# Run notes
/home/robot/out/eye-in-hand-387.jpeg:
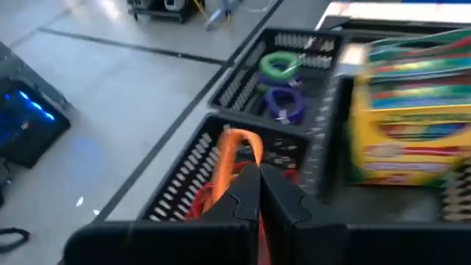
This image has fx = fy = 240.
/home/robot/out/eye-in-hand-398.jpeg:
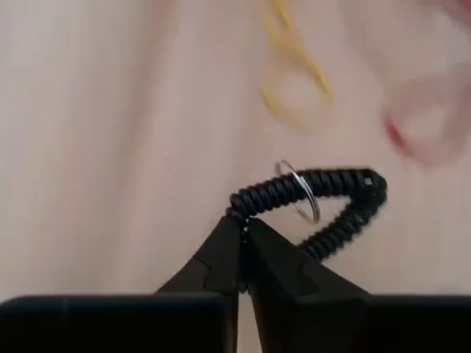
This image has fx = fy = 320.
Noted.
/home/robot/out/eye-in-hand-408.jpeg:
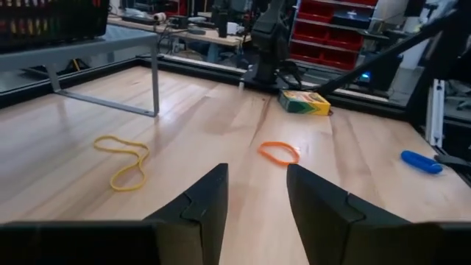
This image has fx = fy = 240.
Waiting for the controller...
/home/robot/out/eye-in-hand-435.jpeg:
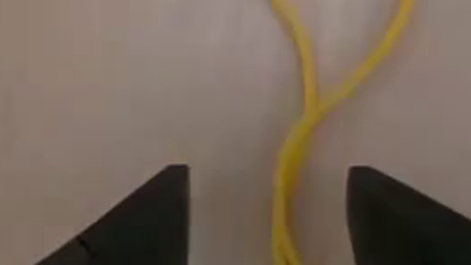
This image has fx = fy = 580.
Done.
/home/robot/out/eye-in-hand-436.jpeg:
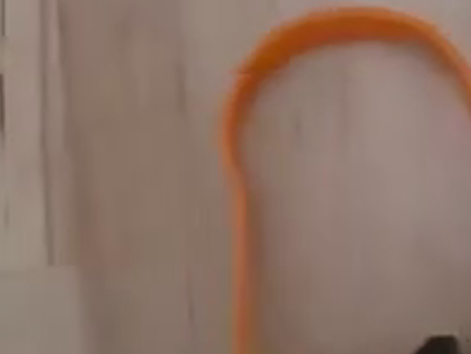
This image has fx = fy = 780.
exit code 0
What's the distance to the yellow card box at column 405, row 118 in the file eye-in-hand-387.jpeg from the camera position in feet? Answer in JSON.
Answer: {"value_ft": 0.5}
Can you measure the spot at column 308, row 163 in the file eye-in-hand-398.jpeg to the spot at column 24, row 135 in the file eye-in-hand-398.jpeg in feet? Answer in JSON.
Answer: {"value_ft": 0.5}
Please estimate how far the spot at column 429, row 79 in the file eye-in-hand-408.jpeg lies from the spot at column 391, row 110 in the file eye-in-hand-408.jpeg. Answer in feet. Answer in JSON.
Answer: {"value_ft": 0.3}
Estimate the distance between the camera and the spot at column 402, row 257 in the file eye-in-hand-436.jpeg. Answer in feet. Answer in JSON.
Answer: {"value_ft": 0.4}
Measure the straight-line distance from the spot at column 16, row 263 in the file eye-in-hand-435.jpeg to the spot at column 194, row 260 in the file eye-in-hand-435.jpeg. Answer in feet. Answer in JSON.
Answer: {"value_ft": 0.1}
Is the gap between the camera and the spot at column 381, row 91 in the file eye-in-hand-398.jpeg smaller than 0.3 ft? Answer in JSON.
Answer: {"value": false}
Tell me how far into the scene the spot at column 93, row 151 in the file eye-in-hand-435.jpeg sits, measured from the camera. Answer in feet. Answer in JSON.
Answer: {"value_ft": 0.4}
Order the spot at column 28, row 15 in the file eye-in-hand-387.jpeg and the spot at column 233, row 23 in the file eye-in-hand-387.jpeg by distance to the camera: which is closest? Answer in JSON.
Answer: {"value": "spot at column 233, row 23 in the file eye-in-hand-387.jpeg"}
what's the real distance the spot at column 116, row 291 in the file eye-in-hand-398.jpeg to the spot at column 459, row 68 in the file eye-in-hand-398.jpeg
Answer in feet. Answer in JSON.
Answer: {"value_ft": 0.7}
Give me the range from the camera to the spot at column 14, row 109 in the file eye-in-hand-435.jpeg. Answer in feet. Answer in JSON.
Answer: {"value_ft": 0.4}
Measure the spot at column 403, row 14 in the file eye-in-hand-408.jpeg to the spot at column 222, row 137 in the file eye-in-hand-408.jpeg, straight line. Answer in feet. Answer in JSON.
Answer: {"value_ft": 13.4}
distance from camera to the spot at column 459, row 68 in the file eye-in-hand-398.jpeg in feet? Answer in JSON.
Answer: {"value_ft": 0.5}
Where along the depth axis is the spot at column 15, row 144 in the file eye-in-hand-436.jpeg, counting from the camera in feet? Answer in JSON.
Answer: {"value_ft": 0.4}
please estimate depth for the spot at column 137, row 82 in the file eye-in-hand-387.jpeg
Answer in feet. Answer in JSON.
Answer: {"value_ft": 7.2}
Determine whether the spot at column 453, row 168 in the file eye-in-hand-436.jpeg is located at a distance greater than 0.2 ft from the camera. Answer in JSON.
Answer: {"value": true}
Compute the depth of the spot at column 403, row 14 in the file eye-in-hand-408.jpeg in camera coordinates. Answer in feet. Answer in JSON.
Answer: {"value_ft": 10.8}
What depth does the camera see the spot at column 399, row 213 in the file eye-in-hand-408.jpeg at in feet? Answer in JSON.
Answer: {"value_ft": 0.9}
